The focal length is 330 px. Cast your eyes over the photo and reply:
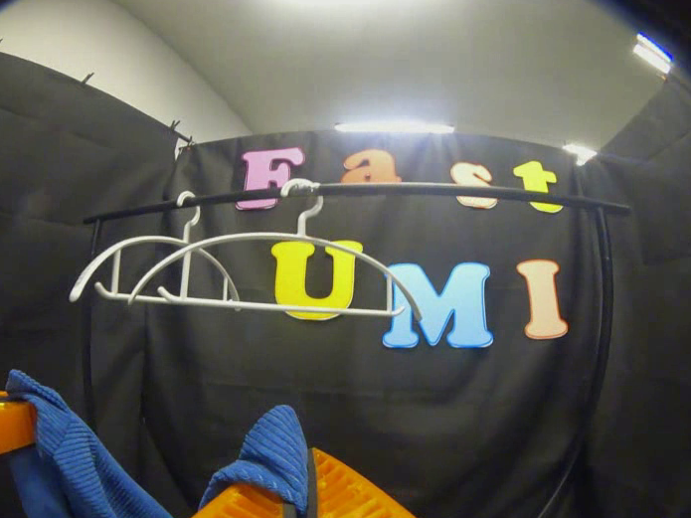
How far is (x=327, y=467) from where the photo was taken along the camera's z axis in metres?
0.104

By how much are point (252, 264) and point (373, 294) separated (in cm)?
44.2

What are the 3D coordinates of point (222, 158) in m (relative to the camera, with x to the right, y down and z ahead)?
(-0.522, -0.525, 1.279)

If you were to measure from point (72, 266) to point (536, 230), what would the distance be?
155.9 cm

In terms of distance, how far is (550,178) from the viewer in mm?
1093

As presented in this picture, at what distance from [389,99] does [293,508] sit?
2.819 m

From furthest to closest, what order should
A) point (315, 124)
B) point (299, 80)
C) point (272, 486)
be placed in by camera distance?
point (315, 124) > point (299, 80) > point (272, 486)

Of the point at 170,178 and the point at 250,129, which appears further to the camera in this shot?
the point at 250,129

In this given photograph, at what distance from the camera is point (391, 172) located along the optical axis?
45.93 inches

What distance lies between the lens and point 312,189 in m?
0.408

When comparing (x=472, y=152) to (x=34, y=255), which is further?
(x=472, y=152)

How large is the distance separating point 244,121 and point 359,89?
113.9 cm

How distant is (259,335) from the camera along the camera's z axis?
950 mm

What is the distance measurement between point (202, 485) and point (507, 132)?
3390mm

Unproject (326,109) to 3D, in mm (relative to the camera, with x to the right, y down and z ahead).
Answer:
(-115, -1506, 2539)

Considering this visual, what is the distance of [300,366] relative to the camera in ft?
2.981

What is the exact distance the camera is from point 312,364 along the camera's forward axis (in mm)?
908

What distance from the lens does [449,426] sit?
0.810 metres

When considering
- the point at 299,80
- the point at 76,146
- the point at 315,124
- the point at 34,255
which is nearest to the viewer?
the point at 34,255

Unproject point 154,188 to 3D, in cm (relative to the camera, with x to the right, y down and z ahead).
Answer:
(-79.1, -37.5, 115.8)

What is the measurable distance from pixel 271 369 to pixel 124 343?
51.5 centimetres

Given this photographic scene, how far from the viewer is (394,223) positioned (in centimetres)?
109.7

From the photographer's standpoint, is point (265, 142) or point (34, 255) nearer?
point (34, 255)
